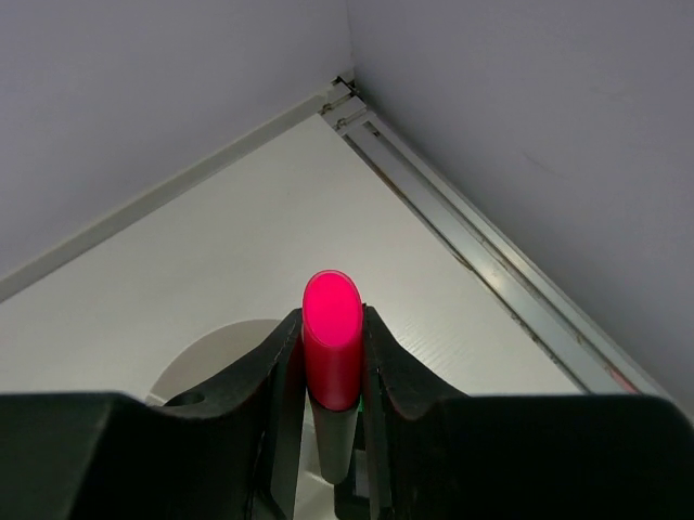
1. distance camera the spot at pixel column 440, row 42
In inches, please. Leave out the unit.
13.3
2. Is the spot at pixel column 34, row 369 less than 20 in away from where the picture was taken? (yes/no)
Yes
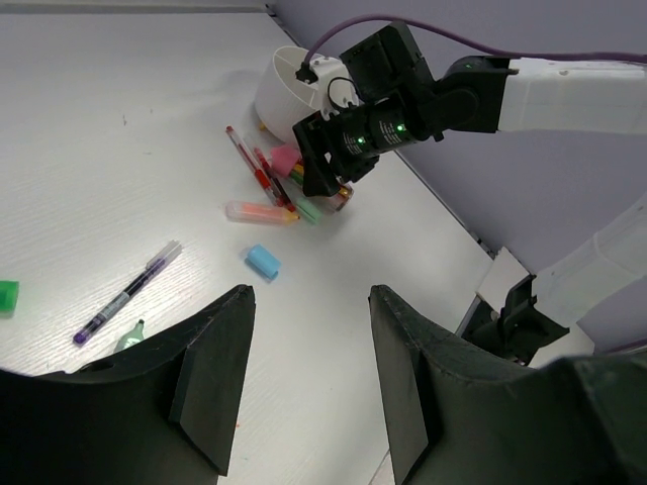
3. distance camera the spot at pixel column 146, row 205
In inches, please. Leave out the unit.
17.5
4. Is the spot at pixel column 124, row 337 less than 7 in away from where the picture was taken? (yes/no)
No
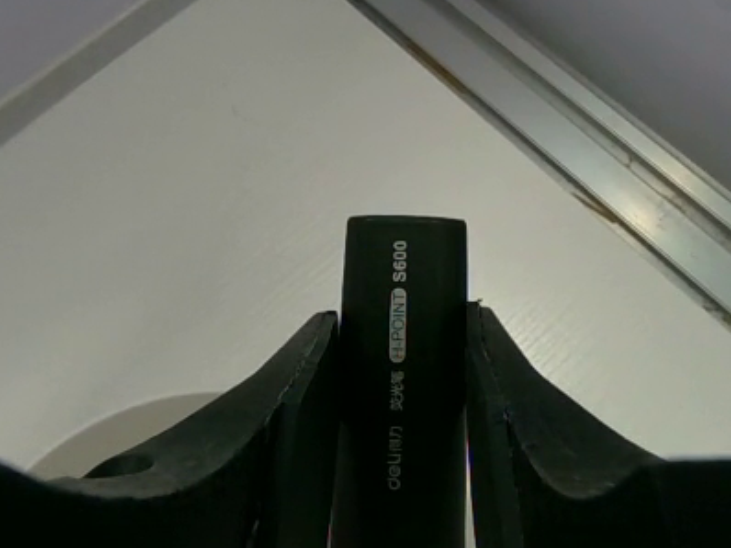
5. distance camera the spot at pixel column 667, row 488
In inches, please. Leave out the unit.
1.3
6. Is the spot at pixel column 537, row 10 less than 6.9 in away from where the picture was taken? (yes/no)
No
